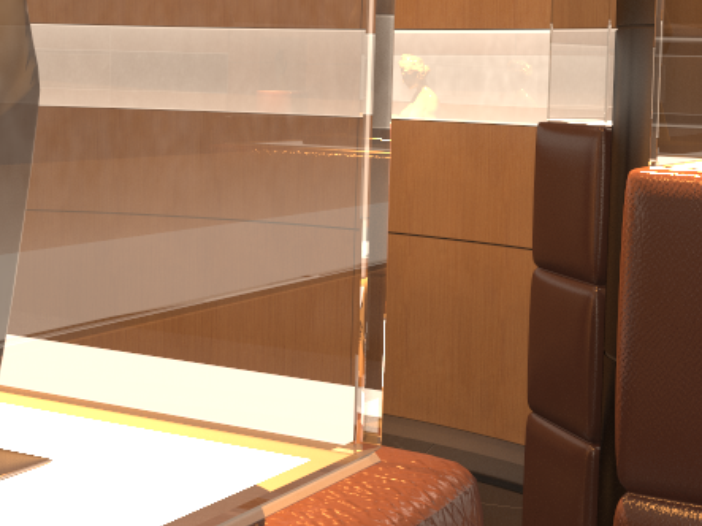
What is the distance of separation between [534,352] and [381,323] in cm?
433

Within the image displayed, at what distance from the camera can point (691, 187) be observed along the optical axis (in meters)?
2.05

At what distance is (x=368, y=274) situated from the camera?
428 millimetres

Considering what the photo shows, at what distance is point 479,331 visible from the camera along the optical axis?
242 inches

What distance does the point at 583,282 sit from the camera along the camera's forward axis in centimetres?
444

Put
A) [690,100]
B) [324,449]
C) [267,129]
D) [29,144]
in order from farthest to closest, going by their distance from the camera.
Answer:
[690,100] → [324,449] → [267,129] → [29,144]

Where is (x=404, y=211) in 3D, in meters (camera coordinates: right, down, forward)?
(0.24, -0.23, 6.34)

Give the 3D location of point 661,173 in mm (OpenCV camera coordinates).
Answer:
(455, -133, 2076)

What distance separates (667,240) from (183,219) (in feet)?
5.91

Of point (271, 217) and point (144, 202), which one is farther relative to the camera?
point (271, 217)

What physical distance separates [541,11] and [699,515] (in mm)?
3952

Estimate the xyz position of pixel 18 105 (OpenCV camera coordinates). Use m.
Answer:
(-0.07, -0.03, 0.28)

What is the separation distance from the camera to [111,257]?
314mm

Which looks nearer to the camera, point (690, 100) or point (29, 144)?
point (29, 144)

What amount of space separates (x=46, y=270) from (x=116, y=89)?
0.04m

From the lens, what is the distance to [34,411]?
30 centimetres

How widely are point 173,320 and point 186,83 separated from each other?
57 millimetres

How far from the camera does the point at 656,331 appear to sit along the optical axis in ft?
6.86

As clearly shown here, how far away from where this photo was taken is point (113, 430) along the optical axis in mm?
321

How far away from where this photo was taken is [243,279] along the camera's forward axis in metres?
0.36

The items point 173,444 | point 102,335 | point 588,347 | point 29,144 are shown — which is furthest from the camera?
point 588,347

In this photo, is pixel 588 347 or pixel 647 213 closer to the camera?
pixel 647 213
